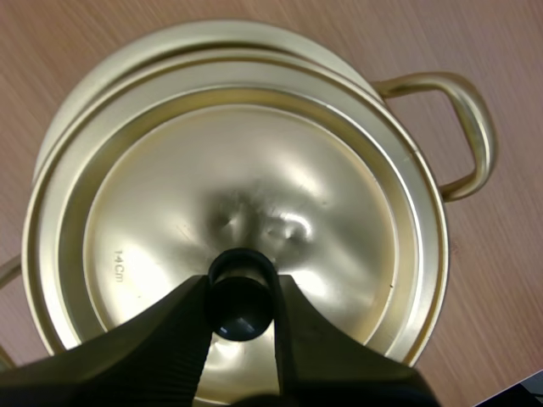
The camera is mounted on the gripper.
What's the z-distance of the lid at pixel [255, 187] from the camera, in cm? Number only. 13.6
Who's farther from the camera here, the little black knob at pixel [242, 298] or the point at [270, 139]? point at [270, 139]
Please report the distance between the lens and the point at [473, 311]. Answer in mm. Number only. 230
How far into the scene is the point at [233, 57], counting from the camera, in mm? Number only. 120
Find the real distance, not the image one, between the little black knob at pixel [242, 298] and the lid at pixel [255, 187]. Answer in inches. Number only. 1.8
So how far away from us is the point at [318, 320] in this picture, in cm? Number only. 8.2
